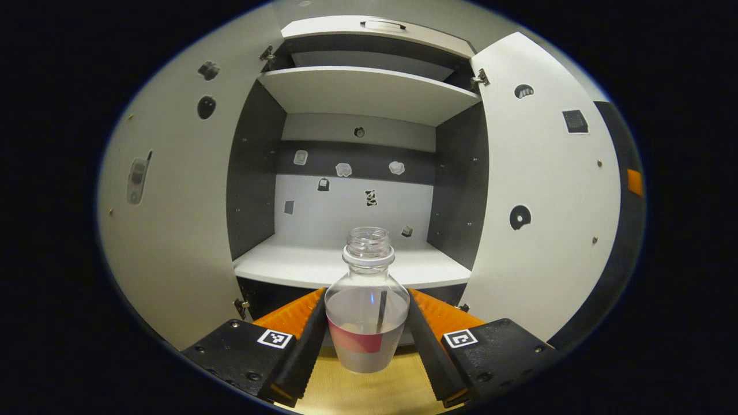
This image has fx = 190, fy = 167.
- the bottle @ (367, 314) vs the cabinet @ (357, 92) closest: bottle
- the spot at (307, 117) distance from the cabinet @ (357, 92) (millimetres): 204
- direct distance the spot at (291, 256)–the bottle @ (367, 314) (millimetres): 330
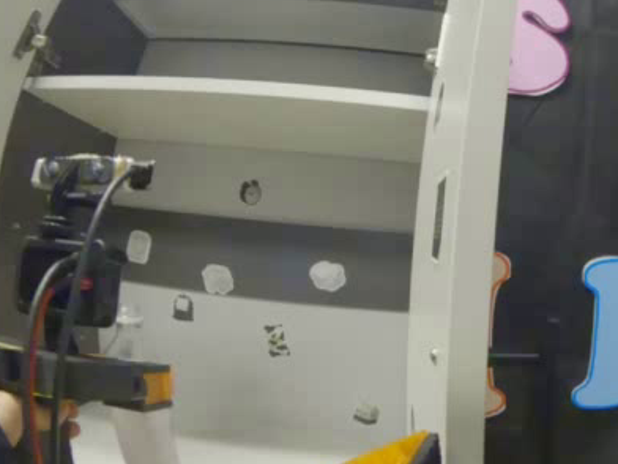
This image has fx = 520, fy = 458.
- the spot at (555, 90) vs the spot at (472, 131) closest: spot at (472, 131)
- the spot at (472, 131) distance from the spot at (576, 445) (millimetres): 777
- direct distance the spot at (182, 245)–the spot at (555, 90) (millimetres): 632
